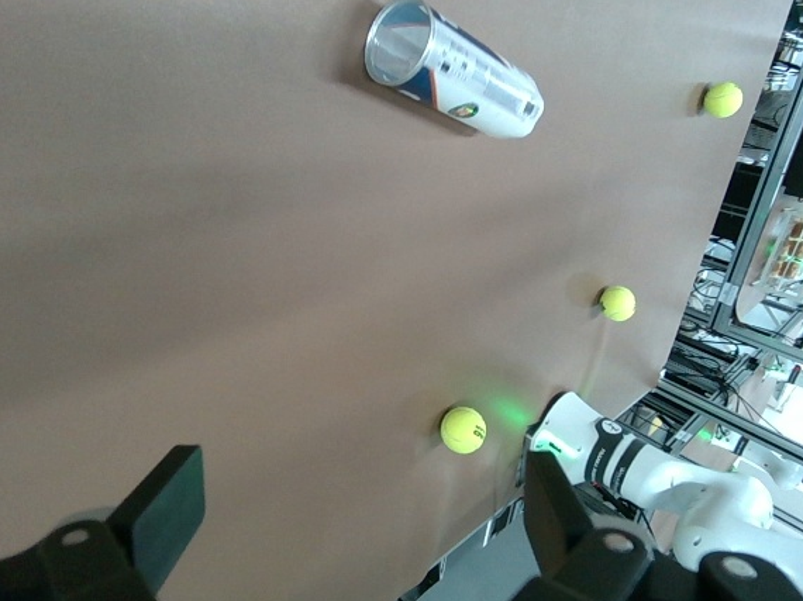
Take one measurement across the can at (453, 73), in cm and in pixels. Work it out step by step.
Actual span ≈ 7.1 cm
Edge pixels: (431, 106), (477, 40)
Apparent span = sqrt((477 - 431)^2 + (106 - 40)^2) = 80 px
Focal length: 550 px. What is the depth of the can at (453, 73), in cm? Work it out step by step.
Distance from the camera = focal length * actual span / apparent span = 550 * 7.1 / 80 = 48.8 cm
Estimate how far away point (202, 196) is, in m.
0.432
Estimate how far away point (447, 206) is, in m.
0.650
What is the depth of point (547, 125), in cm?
73.5
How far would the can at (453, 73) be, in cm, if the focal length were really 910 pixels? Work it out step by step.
Distance from the camera = focal length * actual span / apparent span = 910 * 7.1 / 80 = 80.8 cm
